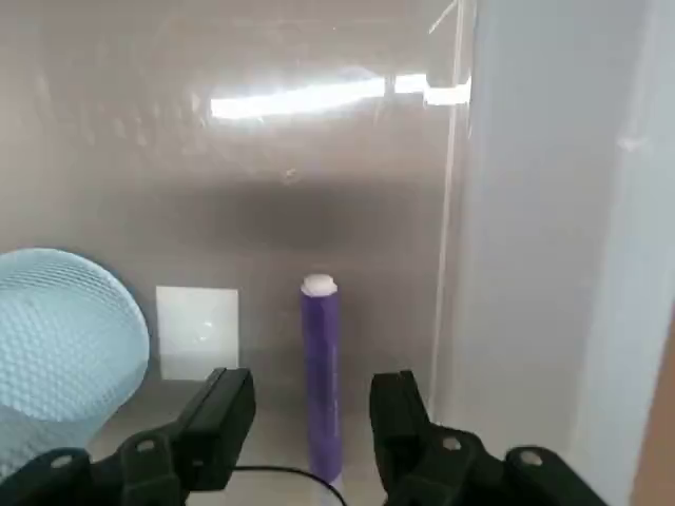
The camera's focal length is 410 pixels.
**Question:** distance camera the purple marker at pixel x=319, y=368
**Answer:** The distance from the camera to the purple marker at pixel x=319, y=368 is 18 cm.

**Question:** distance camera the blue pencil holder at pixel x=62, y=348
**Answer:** The distance from the camera to the blue pencil holder at pixel x=62, y=348 is 13 cm.

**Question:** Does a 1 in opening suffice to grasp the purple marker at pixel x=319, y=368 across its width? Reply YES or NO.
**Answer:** YES

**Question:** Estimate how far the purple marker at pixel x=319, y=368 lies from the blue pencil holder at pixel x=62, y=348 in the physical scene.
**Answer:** Taking depth into account, the blue pencil holder at pixel x=62, y=348 and the purple marker at pixel x=319, y=368 are 10 cm apart.

